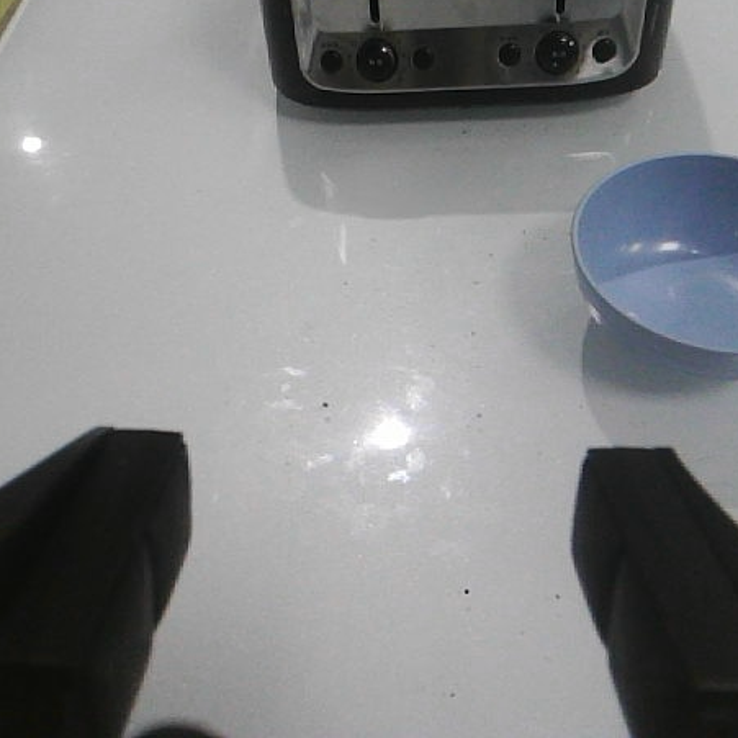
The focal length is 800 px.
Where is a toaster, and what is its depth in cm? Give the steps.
Position in the image: (380, 30)
Endpoints: (265, 29), (666, 29)
Apparent span = 666 - 265 = 401 px
True span: about 25.4 cm
Depth = focal length * true span / apparent span = 800 * 25.4 / 401 = 50.7 cm
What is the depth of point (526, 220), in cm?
48.8
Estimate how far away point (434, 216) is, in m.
0.494
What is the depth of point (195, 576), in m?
0.355
